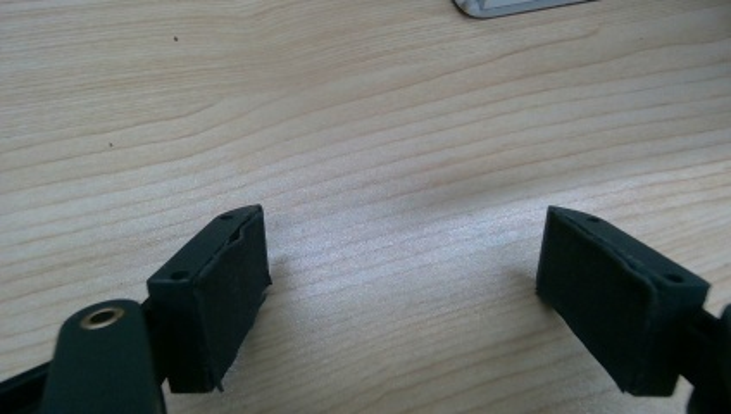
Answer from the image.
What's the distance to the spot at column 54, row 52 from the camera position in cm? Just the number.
15.1
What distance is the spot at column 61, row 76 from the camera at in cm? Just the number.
14.4
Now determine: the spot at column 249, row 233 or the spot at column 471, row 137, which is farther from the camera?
spot at column 471, row 137
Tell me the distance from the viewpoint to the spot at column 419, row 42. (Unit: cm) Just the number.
15.3
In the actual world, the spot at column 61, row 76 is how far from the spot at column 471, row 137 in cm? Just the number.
15.8
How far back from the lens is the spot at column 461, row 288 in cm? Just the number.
10.4
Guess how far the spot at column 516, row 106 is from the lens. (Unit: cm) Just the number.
13.6
